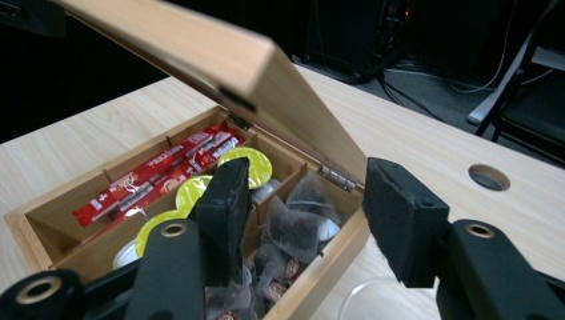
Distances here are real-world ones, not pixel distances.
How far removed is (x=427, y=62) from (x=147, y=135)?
212.3cm

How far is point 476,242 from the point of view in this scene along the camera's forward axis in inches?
2.40

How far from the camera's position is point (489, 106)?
5.215ft

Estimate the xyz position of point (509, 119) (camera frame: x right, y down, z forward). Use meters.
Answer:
(0.696, -0.124, 0.878)

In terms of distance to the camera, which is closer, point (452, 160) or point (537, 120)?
point (452, 160)

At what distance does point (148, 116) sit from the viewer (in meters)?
0.47

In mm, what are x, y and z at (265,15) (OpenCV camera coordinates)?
(-83, -743, 1485)

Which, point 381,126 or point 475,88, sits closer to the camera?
point 381,126

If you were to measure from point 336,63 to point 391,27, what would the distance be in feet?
1.34

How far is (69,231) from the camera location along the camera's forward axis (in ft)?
0.91

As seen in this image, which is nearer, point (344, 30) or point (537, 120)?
point (537, 120)

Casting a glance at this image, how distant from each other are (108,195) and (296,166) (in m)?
0.17

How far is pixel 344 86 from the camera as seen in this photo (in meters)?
0.55

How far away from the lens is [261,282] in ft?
0.76

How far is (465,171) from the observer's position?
0.39 metres

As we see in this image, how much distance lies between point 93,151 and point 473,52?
1735mm

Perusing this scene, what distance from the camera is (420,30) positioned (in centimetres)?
178.3
